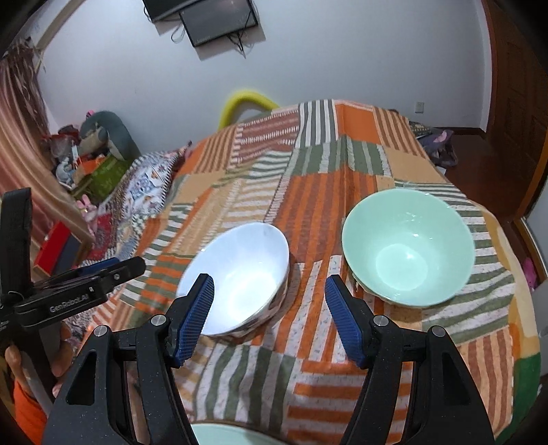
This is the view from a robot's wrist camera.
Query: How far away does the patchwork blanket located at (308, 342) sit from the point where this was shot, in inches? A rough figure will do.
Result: Its depth is about 7 inches.
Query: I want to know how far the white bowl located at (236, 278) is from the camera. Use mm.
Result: 267 millimeters or so.
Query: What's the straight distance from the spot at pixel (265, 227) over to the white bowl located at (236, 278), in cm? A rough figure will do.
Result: Estimated: 8 centimeters.
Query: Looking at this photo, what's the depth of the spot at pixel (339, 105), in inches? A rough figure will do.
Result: 20 inches.
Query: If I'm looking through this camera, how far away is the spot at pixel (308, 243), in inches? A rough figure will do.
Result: Depth: 10 inches.
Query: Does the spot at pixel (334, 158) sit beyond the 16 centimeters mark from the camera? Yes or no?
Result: Yes
